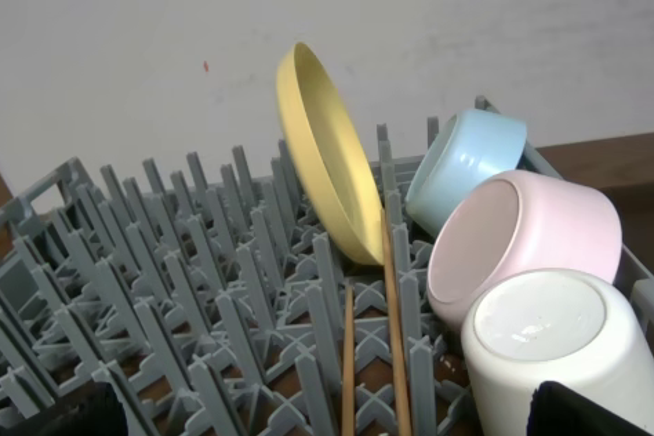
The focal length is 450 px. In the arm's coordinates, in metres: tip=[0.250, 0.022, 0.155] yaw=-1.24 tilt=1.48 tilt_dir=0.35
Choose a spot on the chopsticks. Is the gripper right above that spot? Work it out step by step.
Chopsticks: pixel (400, 387)
Going straight down, the gripper lands: below the picture
Offset right in the picture ≈ 0.026 m
Offset up in the picture ≈ 0.099 m
Picture right, in the arm's axes = (cos(yaw), sin(yaw)) = (cos(-1.24), sin(-1.24)) = (0.325, -0.946)
Picture up, in the arm's axes = (-sin(yaw), cos(yaw)) = (0.946, 0.325)
Move = offset right × picture right + offset up × picture up = 0.026 × (0.325, -0.946) + 0.099 × (0.946, 0.325) = (0.102, 0.008) m
Goal = tip + move = (0.250, 0.022) + (0.102, 0.008) = (0.352, 0.030) m
Distance to move = √(0.102² + 0.008²) = 0.102 m
Lined up (within 0.02 m)? 0.102 ≥ 0.02, so no
